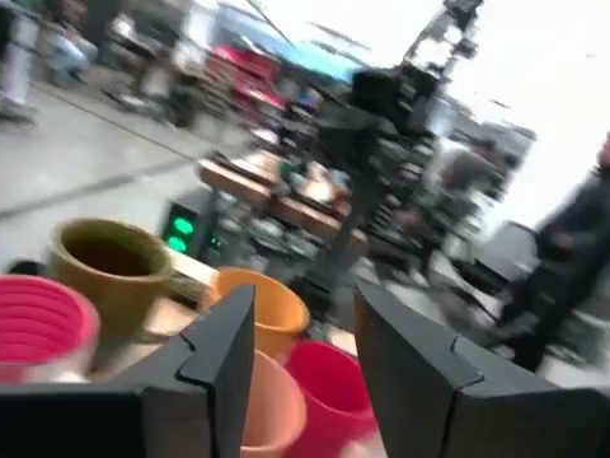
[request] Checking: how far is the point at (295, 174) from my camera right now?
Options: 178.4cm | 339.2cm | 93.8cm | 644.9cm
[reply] 178.4cm
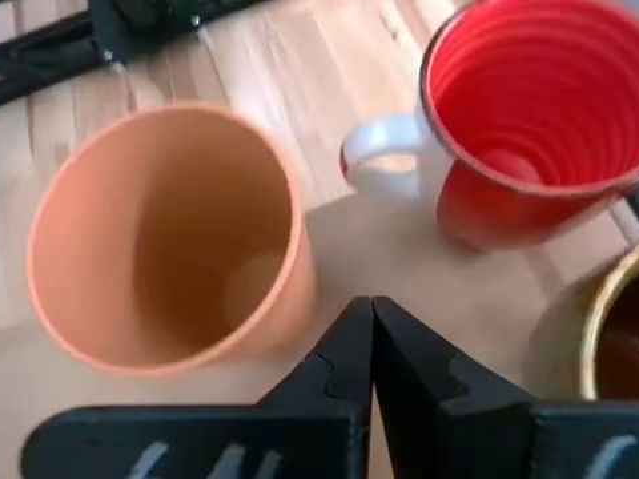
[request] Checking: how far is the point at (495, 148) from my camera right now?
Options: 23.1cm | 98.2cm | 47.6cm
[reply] 23.1cm
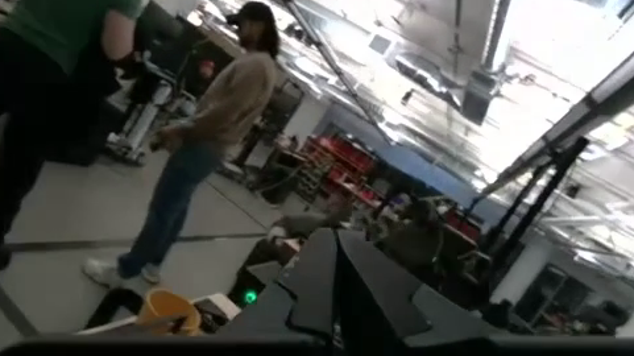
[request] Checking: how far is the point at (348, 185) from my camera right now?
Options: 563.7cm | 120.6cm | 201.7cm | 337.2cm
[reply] 563.7cm
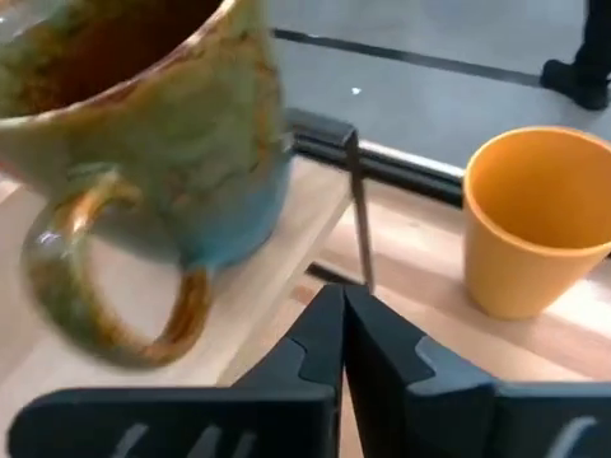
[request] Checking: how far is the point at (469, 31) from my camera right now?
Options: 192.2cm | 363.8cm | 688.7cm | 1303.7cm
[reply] 192.2cm
